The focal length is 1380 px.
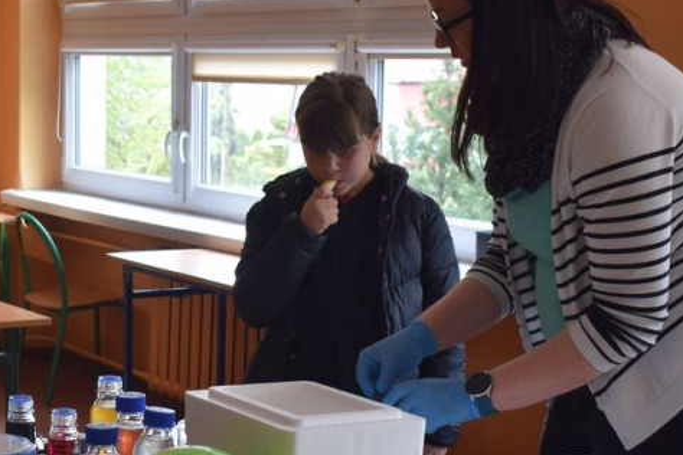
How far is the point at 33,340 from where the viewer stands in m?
6.19

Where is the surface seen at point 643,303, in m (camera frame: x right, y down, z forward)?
(0.36, 0.09, 1.70)

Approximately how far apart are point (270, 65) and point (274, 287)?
2.40 m

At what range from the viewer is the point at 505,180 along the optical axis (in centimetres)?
190

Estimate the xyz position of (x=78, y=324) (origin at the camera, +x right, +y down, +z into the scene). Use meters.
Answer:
(-1.16, 0.43, 6.04)

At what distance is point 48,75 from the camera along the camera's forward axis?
6457mm

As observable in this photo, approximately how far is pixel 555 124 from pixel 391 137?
2677 millimetres

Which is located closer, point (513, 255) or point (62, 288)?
point (513, 255)

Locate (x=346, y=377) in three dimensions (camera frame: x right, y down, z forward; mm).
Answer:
(10, 299, 2755)

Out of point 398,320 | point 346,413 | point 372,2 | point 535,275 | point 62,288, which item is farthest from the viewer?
point 62,288

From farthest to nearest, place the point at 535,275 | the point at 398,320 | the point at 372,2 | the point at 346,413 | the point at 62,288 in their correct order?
the point at 62,288, the point at 372,2, the point at 398,320, the point at 535,275, the point at 346,413

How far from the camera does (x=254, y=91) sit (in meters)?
5.18

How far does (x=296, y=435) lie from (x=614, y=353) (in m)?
0.42

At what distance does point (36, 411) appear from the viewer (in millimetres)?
5229

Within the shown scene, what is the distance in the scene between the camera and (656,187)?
1690 millimetres

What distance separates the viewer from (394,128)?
446 centimetres

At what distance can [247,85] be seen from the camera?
17.1 feet

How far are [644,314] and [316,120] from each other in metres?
1.16

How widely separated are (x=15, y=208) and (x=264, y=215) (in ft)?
12.3

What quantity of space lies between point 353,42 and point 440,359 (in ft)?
6.60

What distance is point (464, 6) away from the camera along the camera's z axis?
1.86 metres

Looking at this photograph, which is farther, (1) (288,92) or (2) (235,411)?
(1) (288,92)

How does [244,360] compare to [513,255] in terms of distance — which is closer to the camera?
[513,255]
